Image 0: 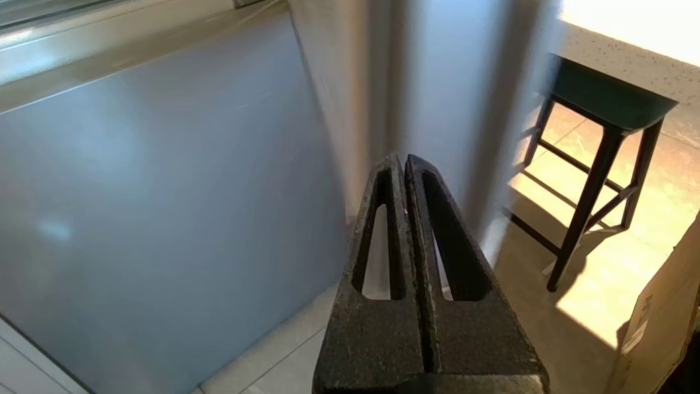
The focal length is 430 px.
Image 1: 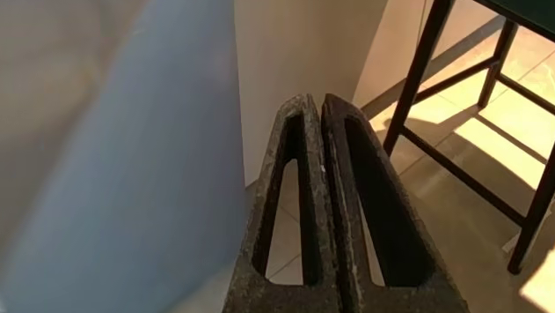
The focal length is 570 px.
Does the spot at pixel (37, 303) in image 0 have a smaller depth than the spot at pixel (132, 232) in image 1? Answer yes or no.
yes
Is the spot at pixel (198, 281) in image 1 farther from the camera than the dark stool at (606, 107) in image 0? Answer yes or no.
yes
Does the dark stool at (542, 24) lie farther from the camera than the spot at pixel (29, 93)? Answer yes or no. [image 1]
yes
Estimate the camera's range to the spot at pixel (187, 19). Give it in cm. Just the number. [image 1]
79.9
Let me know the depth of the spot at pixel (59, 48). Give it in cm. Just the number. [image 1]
66.8
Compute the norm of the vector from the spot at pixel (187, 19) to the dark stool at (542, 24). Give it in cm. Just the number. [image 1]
55.2
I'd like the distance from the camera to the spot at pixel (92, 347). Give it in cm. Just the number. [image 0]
75.9
